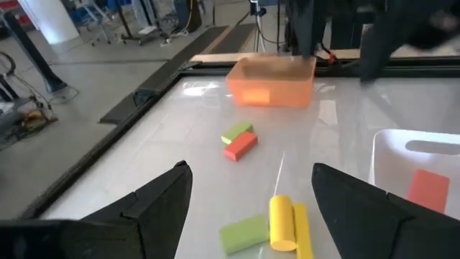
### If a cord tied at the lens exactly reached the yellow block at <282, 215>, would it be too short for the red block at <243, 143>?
yes

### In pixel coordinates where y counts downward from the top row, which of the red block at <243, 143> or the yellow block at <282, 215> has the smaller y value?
the red block

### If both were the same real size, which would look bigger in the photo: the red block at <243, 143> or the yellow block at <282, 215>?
the yellow block

